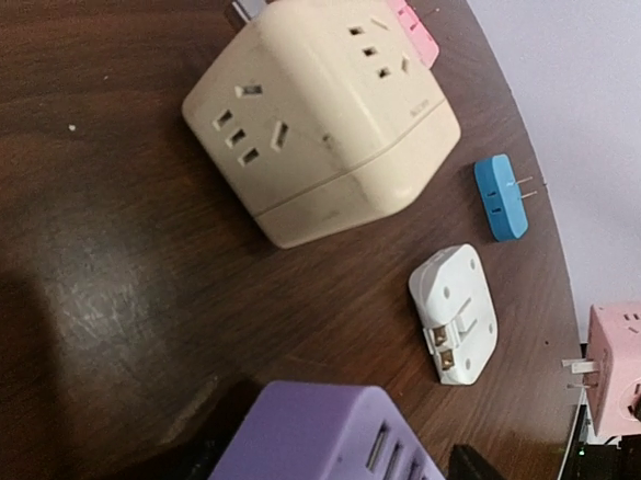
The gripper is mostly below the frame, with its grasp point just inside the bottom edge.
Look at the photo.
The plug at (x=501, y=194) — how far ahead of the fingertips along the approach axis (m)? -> 0.183 m
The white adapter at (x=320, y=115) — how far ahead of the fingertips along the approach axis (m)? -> 0.019 m
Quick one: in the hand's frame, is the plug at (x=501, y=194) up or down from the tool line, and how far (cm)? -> 3.9 cm up
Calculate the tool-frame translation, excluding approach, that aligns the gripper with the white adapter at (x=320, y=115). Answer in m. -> 0.004 m left and 0.087 m up
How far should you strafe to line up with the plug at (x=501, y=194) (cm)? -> 11.9 cm right
